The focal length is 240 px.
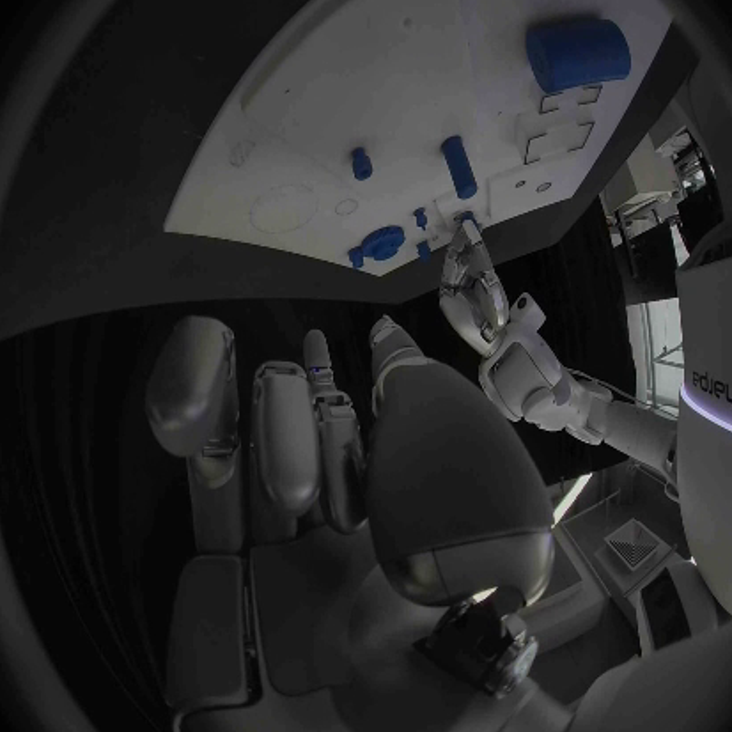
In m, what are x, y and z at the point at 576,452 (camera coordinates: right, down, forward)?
(1.243, 0.397, 1.030)

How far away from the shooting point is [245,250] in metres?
0.233

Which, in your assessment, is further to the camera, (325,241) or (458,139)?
(325,241)

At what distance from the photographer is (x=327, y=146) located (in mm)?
126

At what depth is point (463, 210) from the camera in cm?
27.1

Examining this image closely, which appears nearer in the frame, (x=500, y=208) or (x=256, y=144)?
(x=256, y=144)

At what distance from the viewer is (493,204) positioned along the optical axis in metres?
0.273

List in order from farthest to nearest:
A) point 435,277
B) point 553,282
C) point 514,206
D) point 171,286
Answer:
point 553,282 → point 435,277 → point 514,206 → point 171,286

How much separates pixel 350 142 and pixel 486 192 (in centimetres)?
20.6

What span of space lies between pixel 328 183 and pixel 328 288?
273 mm

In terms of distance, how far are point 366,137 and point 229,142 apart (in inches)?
3.35

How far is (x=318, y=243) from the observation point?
27.3 cm

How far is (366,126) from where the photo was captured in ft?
0.391

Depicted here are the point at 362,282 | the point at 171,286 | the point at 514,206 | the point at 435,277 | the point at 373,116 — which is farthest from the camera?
the point at 435,277

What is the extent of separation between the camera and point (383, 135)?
12.9 centimetres

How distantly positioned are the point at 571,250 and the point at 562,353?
1.718ft

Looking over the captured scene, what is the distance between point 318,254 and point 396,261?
0.175m

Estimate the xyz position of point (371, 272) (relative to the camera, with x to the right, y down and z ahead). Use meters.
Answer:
(0.010, -0.142, 0.436)

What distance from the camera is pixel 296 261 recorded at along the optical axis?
30.5 centimetres

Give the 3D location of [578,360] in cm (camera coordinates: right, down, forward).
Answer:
(129.0, -4.0, 109.9)

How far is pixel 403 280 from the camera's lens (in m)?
0.570

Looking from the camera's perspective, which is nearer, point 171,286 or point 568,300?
point 171,286

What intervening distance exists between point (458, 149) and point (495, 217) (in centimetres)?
23.2
